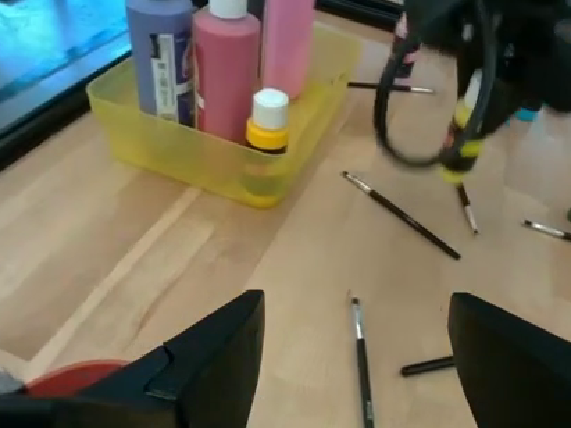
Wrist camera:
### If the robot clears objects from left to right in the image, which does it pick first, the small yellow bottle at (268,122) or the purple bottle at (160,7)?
the purple bottle

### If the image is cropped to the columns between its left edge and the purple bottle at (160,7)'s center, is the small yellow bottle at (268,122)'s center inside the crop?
no

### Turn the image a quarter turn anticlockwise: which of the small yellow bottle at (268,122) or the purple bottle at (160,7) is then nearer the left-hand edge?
the purple bottle

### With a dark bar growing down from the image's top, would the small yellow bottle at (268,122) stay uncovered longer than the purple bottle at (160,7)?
yes

